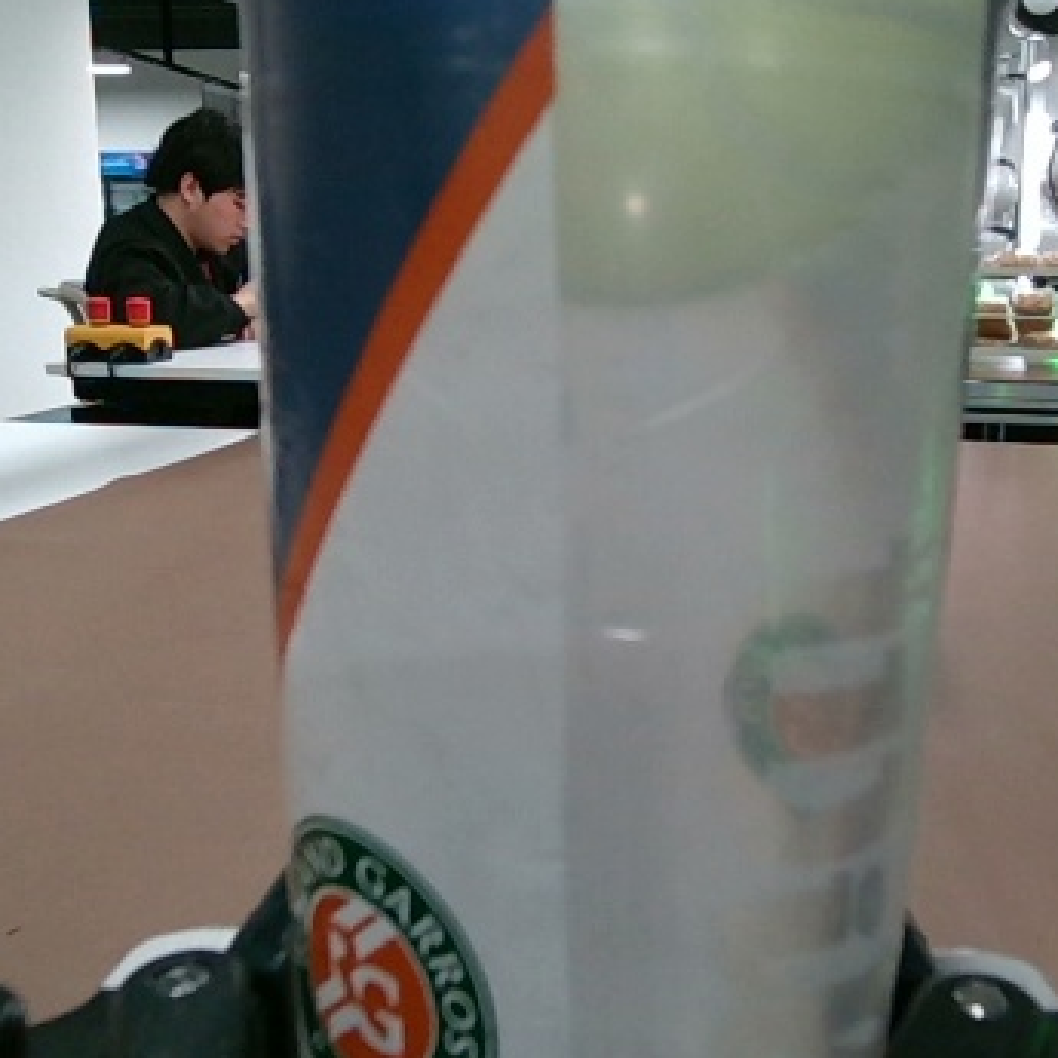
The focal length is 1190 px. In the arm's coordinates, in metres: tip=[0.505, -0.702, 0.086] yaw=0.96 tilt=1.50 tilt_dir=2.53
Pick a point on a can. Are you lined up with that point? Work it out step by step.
Can: at (617, 519)
Going straight down, the gripper lands: below the image
Gap right in the image ≈ 0.005 m
Gap up in the image ≈ -0.071 m, ignoring height (the point only appears above the landing spot because of the viewpoint)
Image right, in the arm's axes = (cos(yaw), sin(yaw)) = (cos(0.96), sin(0.96)) = (0.574, 0.819)
Image up, in the arm's axes = (-sin(yaw), cos(yaw)) = (-0.819, 0.574)
Move = gap right × image right + gap up × image up = 0.005 × (0.574, 0.819) + (-0.071) × (-0.819, 0.574) = (0.061, -0.037) m
New position = tip + move = (0.505, -0.702) + (0.061, -0.037) = (0.566, -0.739) m
Distance to move = √(0.061² + (-0.037)²) = 0.071 m
Lined up (within 0.02 m)? 0.071 ≥ 0.02, so no
